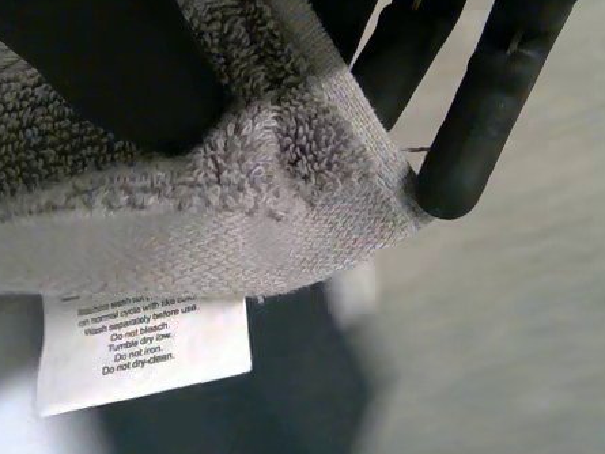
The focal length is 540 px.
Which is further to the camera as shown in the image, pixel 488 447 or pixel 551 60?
pixel 488 447

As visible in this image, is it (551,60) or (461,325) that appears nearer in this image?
(551,60)

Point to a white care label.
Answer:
(142, 348)

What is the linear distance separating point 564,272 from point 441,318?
149 millimetres

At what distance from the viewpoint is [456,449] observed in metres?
0.72

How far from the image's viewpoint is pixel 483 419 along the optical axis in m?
0.69

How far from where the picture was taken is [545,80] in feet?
1.74

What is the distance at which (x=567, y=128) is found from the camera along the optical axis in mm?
541

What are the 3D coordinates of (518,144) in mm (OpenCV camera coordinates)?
(225, -86, 562)

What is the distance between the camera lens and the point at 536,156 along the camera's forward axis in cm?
56.0

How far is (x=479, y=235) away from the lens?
2.003 ft

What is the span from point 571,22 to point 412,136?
186 millimetres

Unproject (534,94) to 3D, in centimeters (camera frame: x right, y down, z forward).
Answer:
(23.4, -13.4, 53.9)

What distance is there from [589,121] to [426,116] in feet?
0.52

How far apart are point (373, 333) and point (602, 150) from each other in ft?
1.11

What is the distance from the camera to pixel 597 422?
642 mm

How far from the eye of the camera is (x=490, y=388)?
0.67m
